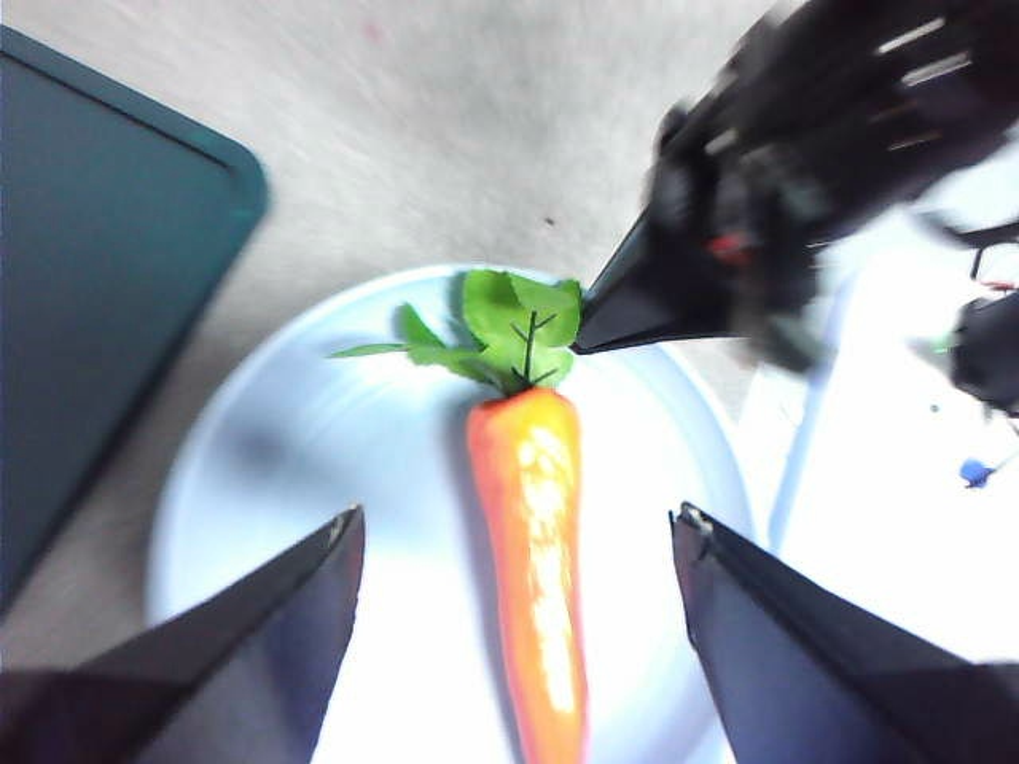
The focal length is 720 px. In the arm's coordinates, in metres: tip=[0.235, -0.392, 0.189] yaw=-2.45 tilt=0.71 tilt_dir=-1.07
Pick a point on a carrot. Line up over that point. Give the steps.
Carrot: pixel (534, 589)
Spot straight below the gripper: (456, 590)
Offset right in the picture: about 0.027 m
Offset up in the picture: about -0.002 m
Picture right, in the arm's axes = (cos(yaw), sin(yaw)) = (cos(-2.45), sin(-2.45)) = (-0.770, -0.638)
Picture up, in the arm's axes = (-sin(yaw), cos(yaw)) = (0.638, -0.770)
Move = offset right * picture right + offset up * picture up = 0.027 * (-0.770, -0.638) + (-0.002) * (0.638, -0.770) = (-0.022, -0.016) m
Target = tip + move = (0.235, -0.392) + (-0.022, -0.016) = (0.213, -0.408) m
Length of the move = sqrt((-0.022)^2 + (-0.016)^2) = 0.027 m
Lined up already (within 0.02 m)? 0.027 >= 0.02, so no
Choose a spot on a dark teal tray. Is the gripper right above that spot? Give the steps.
Dark teal tray: pixel (96, 271)
Spot straight below the gripper: (456, 590)
Offset right in the picture: about -0.155 m
Offset up in the picture: about 0.130 m
Picture right, in the arm's axes = (cos(yaw), sin(yaw)) = (cos(-2.45), sin(-2.45)) = (-0.770, -0.638)
Picture up, in the arm's axes = (-sin(yaw), cos(yaw)) = (0.638, -0.770)
Move = offset right * picture right + offset up * picture up = -0.155 * (-0.770, -0.638) + 0.130 * (0.638, -0.770) = (0.202, -0.001) m
Target = tip + move = (0.235, -0.392) + (0.202, -0.001) = (0.437, -0.393) m
Length of the move = sqrt(0.202^2 + (-0.001)^2) = 0.202 m
Lined up (within 0.02 m)? 0.202 >= 0.02, so no
